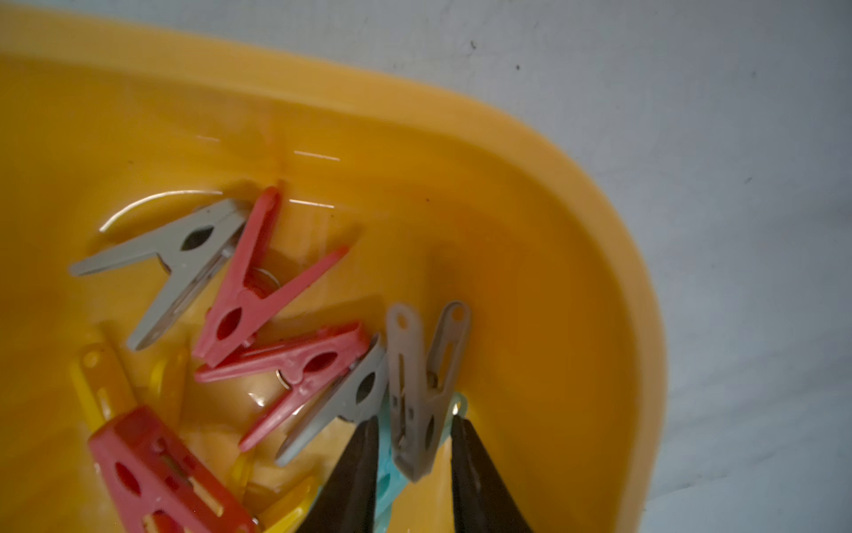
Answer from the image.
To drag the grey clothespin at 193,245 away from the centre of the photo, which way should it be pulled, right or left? left
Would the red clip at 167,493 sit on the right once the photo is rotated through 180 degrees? yes
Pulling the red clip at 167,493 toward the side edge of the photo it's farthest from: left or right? right
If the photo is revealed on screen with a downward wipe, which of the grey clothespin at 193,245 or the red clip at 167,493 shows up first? the grey clothespin
